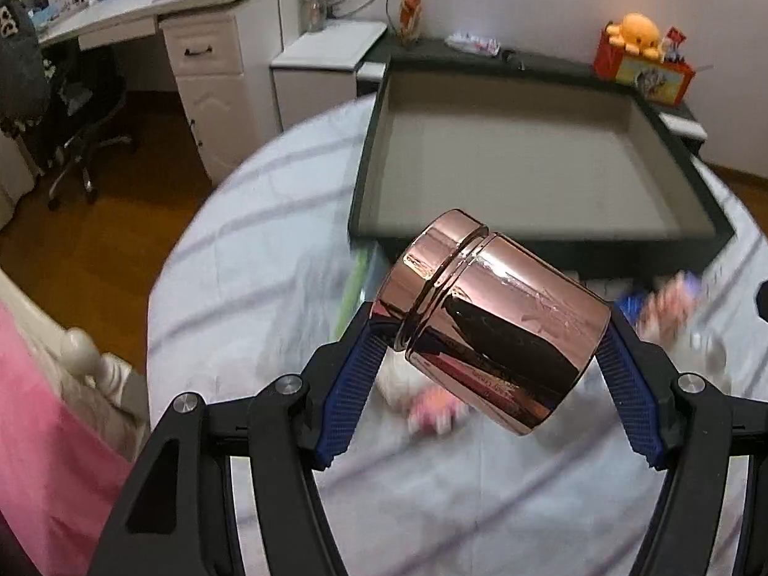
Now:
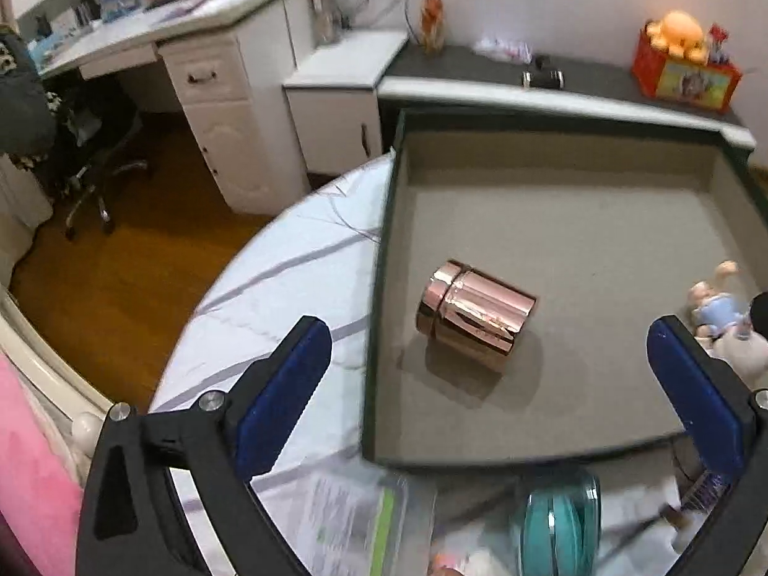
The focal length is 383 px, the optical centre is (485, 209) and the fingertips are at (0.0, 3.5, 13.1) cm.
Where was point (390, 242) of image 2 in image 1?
[370, 161]
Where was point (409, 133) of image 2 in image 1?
[392, 73]
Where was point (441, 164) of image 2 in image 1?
[420, 101]
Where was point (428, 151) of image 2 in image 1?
[409, 89]
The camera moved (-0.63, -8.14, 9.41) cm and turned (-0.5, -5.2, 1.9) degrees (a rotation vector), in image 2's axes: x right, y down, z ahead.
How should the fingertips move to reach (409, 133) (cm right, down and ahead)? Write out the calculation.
In image 1: (392, 73)
Lens distortion: too large to triangulate
Depth by eye ≈ 27.9 cm
Right of the camera ≈ -5.8 cm
Down from the camera ≈ -5.7 cm
Offset = (right, down, depth) - fingertips = (-5.8, -5.7, 27.9) - (0.0, 3.5, 13.1) = (-5.8, -9.2, 14.8) cm
Between the fingers? no
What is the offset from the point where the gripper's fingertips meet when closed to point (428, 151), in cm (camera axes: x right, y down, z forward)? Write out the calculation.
In image 1: (409, 89)
Lens distortion: too large to triangulate
Depth by eye ≈ 29.2 cm
Right of the camera = (x - centre x) * depth / focal length = (428 - 485) * 29.2 / 383 = -4.3 cm
Down from the camera = (y - centre y) * depth / focal length = (151 - 209) * 29.2 / 383 = -4.4 cm
Offset = (right, down, depth) - fingertips = (-4.3, -4.4, 29.2) - (0.0, 3.5, 13.1) = (-4.3, -7.9, 16.1) cm
Between the fingers? no
